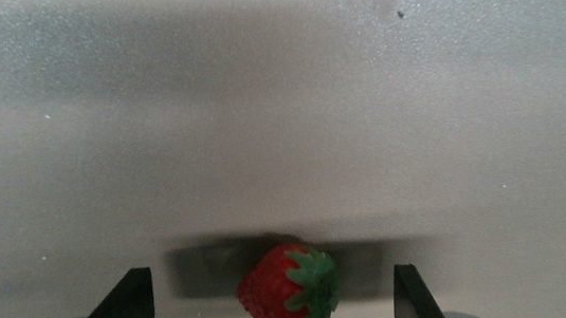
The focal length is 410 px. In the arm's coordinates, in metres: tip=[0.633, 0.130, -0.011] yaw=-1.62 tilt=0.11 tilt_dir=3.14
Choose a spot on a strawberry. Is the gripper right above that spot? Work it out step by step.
Strawberry: at (288, 294)
Where the gripper would land: (274, 273)
Error right in the picture ≈ 0.007 m
Error up in the picture ≈ 0.008 m, ignoring height (the point only appears below the landing spot because of the viewpoint)
Picture right, in the arm's axes = (cos(yaw), sin(yaw)) = (cos(-1.62), sin(-1.62)) = (-0.049, -0.999)
Picture up, in the arm's axes = (-sin(yaw), cos(yaw)) = (0.999, -0.049)
Move = error right × picture right + error up × picture up = 0.007 × (-0.049, -0.999) + 0.008 × (0.999, -0.049) = (0.008, -0.007) m
Target = tip + move = (0.633, 0.130) + (0.008, -0.007) = (0.641, 0.123) m
Length of the move = √(0.008² + (-0.007)²) = 0.011 m
Lined up (within 0.02 m)? 0.011 < 0.02, so yes
